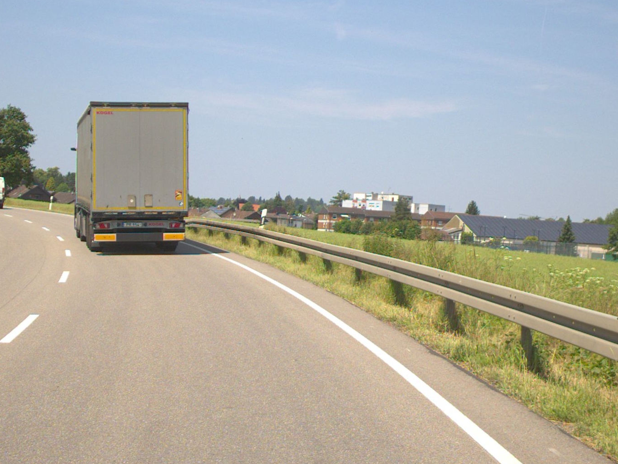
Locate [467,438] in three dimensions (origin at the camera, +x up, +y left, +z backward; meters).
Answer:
(-1.32, -1.03, -10.06)

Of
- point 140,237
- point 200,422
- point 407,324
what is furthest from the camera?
point 140,237

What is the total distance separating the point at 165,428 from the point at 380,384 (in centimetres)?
295

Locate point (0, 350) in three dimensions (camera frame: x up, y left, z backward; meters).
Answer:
(-1.20, 3.16, -15.88)

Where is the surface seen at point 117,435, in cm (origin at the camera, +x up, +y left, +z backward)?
(-133, 126, -1020)

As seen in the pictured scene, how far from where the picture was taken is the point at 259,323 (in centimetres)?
1933

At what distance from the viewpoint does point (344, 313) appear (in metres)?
20.9

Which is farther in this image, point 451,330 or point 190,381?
point 451,330

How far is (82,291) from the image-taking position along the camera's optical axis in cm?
2572

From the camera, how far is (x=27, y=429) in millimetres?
10514

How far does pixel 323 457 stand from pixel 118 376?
4.64m

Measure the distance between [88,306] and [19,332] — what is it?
13.7 ft

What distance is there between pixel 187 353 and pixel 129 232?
24.4m

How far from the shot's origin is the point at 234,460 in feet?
30.3

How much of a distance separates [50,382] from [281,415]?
2.83 metres

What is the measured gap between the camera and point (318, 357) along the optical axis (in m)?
15.1

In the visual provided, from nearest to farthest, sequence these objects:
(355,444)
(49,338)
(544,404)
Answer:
1. (355,444)
2. (544,404)
3. (49,338)

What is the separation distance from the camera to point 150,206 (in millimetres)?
39679

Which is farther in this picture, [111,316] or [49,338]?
[111,316]

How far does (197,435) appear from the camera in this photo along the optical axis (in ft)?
33.5

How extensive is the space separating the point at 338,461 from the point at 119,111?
102 ft

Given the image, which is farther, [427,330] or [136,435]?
[427,330]

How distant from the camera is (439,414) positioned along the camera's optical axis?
1112cm
